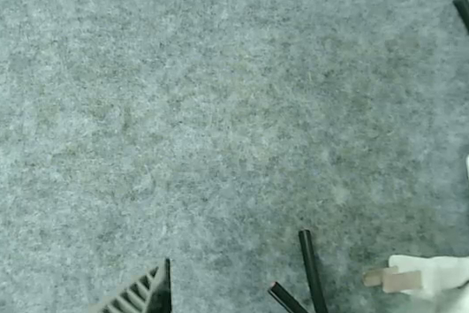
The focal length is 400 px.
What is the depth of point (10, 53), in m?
0.182
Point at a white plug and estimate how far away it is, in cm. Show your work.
Location: (436, 271)
Endpoints: (426, 258), (426, 299)
Size in pixels = 299 − 258 = 41 px
True size ≈ 1.4 cm
Distance = focal length × true size / size in pixels = 400 × 1.4 / 41 = 13.7 cm
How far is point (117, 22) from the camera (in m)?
0.180
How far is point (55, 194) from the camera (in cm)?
17.0
